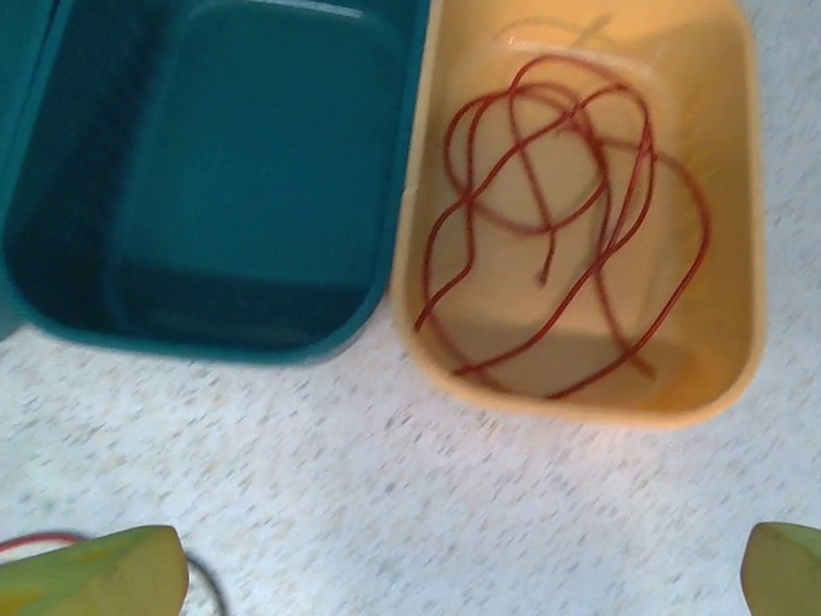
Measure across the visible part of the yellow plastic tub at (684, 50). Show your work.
Real span: about 16.5 cm
Edge pixels: (401, 212), (761, 212)
Span in pixels = 761 - 401 = 360 px
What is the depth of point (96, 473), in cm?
26.9
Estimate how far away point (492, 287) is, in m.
0.30
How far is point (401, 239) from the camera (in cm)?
23.8
